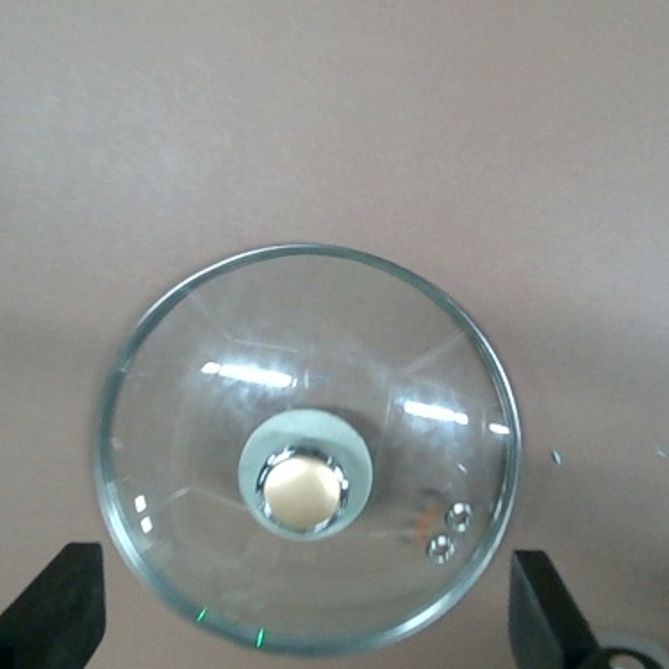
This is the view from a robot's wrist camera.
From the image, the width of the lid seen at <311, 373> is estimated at 245 millimetres.
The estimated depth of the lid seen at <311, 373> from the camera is 392 millimetres.
